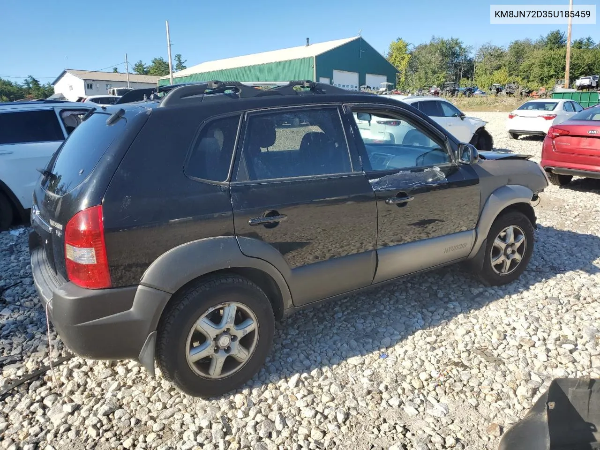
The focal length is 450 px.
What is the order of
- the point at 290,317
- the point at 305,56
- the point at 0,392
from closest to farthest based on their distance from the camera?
the point at 0,392 < the point at 290,317 < the point at 305,56

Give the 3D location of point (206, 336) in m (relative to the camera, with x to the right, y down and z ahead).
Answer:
(-0.57, 0.68, 2.73)

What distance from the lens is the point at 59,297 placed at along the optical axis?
8.04ft

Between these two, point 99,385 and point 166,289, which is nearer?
point 166,289

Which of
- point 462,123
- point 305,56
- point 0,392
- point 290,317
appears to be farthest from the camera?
point 305,56

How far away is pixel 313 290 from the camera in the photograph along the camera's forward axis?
315 centimetres

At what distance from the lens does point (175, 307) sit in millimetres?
2602

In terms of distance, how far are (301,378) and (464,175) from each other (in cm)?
218

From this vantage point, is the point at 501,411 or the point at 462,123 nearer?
the point at 501,411

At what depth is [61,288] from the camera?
2486 mm

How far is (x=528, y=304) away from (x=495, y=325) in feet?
1.87

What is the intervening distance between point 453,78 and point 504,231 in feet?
249

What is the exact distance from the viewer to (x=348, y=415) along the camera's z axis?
2.74 m

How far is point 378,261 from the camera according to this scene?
3.41m

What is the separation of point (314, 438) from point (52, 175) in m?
2.35

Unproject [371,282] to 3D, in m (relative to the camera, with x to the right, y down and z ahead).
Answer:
(0.55, 0.45, 3.47)

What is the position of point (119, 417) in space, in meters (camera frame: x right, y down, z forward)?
(-1.10, 1.17, 2.73)

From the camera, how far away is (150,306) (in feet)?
8.19

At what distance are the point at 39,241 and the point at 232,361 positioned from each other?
151cm

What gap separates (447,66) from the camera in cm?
7325

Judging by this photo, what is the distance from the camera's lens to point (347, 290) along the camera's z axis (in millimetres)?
3361

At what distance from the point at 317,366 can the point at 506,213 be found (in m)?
2.37

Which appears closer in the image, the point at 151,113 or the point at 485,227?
the point at 151,113
